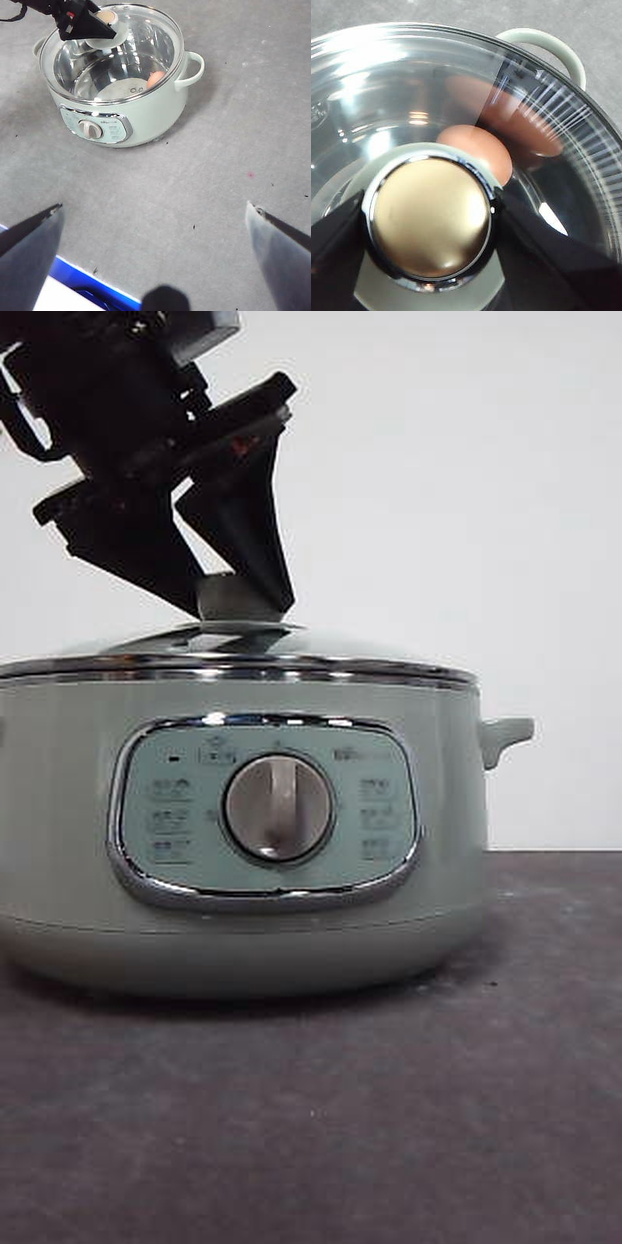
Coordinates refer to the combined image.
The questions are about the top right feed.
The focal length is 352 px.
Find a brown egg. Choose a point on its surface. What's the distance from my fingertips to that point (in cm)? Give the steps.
Where the fingertips would meet: at (429, 200), depth ≈ 13.3 cm
Brown egg: at (481, 149), depth ≈ 24.6 cm
Forward = object depth − fingertip depth = 24.6 − 13.3 = 11.3 cm
Right of the fingertips ≈ 3.6 cm
Down from the fingertips ≈ -1.3 cm
Distance = √(forward² + right² + down²) = √(11.3² + 3.6² + (-1.3)²) = 11.9 cm
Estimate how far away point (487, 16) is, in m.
0.392
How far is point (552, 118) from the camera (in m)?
0.213
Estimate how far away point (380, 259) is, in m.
0.114
